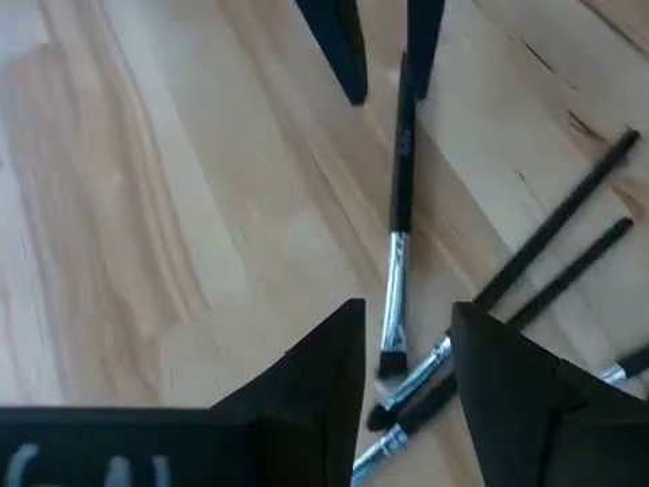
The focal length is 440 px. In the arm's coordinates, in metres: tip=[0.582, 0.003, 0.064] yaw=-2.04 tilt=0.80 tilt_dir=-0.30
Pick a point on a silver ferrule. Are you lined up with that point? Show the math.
Silver ferrule: pixel (394, 342)
Going straight down, the gripper lands at: (429, 354)
Error right in the picture ≈ -0.011 m
Error up in the picture ≈ 0.004 m
Picture right, in the arm's axes = (cos(yaw), sin(yaw)) = (cos(-2.04), sin(-2.04)) = (-0.452, -0.892)
Picture up, in the arm's axes = (-sin(yaw), cos(yaw)) = (0.892, -0.452)
Move = error right × picture right + error up × picture up = -0.011 × (-0.452, -0.892) + 0.004 × (0.892, -0.452) = (0.009, 0.008) m
Target = tip + move = (0.582, 0.003) + (0.009, 0.008) = (0.591, 0.011) m
Distance to move = √(0.009² + 0.008²) = 0.012 m
Lined up (within 0.02 m)? 0.012 < 0.02, so yes
